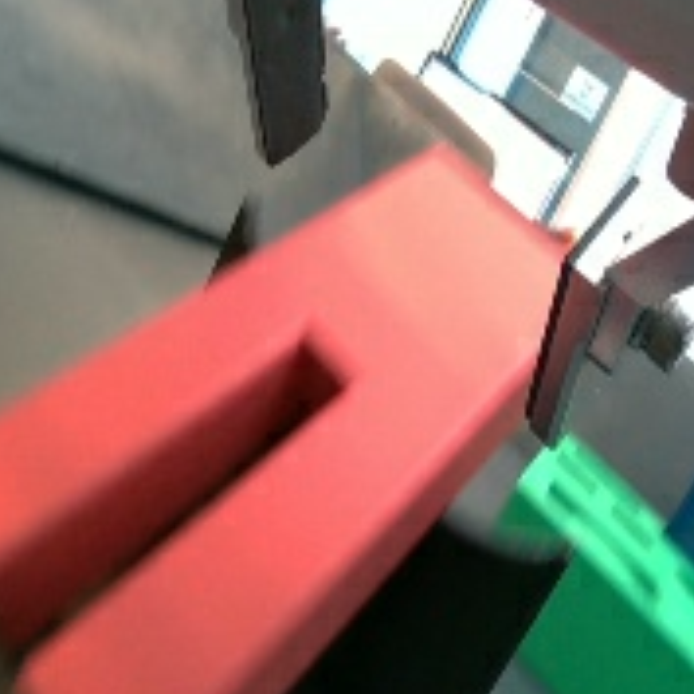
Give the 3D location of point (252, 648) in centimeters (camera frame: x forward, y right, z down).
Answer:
(10.2, -1.6, 3.8)

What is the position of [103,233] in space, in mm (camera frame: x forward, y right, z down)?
(327, -126, -44)

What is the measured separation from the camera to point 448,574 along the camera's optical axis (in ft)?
0.483

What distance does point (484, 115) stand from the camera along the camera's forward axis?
1.977 meters

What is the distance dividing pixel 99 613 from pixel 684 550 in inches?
15.80

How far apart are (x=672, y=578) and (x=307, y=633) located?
0.293 meters

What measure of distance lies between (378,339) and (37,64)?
27.0cm

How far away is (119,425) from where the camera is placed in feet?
0.403

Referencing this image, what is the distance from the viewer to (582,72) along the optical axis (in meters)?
2.367

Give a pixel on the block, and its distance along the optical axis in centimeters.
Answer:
(264, 421), 14.2 centimeters

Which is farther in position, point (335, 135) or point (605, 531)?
point (335, 135)

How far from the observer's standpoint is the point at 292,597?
0.107 m

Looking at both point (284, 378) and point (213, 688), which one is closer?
point (213, 688)

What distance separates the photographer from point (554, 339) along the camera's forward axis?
11.7 centimetres

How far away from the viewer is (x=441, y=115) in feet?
4.949

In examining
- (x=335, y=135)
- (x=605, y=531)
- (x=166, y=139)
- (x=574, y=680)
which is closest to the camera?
(x=574, y=680)

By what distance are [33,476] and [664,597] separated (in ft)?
0.908

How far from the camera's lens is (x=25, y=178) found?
0.314 metres
